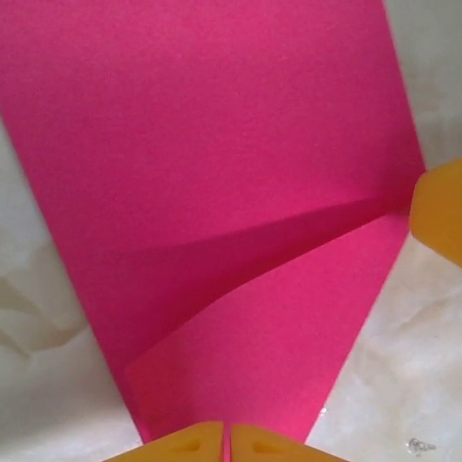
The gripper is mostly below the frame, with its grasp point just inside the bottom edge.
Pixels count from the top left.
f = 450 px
> How would you describe where the paper near (210, 171) is, relative to the fingers, on all three gripper axes?
1. left 0.5 cm; down 4.5 cm; forward 5.3 cm 2. left 0.5 cm; up 4.5 cm; forward 5.3 cm
2
